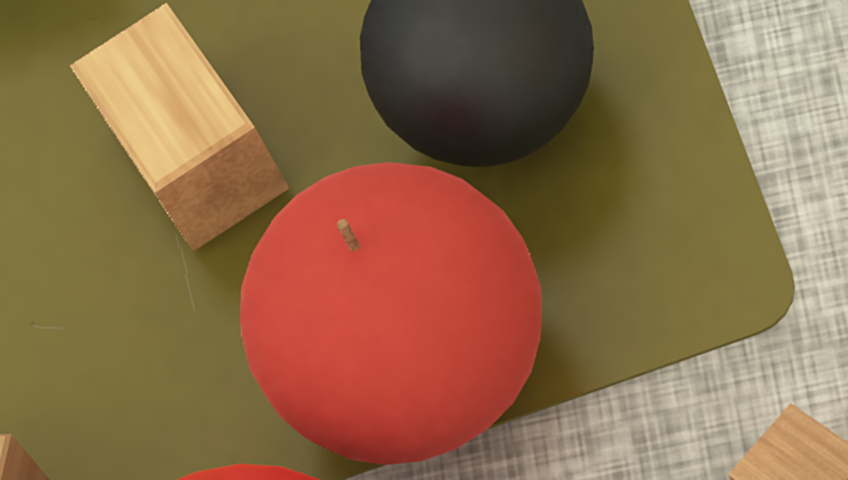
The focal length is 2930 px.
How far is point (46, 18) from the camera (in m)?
0.784
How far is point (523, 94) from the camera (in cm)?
68.6
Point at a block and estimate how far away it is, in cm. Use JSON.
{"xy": [180, 126], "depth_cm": 71.5}
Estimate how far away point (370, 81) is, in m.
0.700
